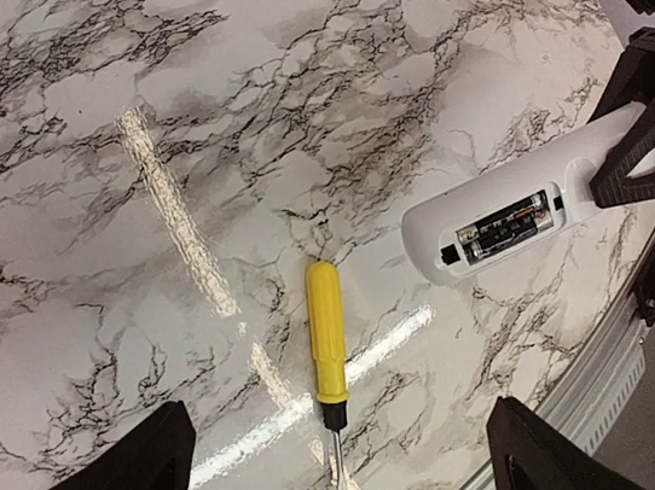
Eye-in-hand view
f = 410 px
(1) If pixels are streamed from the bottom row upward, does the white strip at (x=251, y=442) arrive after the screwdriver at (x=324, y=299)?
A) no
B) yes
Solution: A
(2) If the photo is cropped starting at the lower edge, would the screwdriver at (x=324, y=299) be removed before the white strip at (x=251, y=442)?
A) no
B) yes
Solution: A
